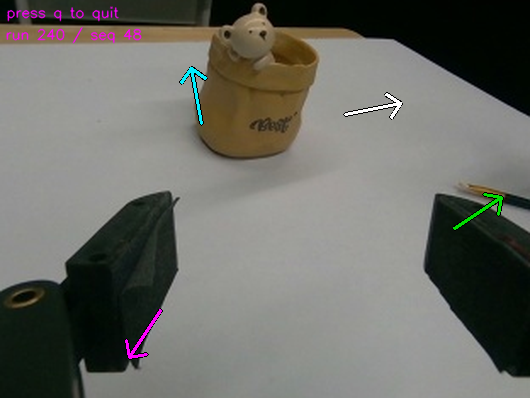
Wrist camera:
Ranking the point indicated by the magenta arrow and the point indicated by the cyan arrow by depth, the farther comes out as the point indicated by the cyan arrow.
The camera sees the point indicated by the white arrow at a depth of 17.9 in.
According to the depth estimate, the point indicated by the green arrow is 12.9 in from the camera.
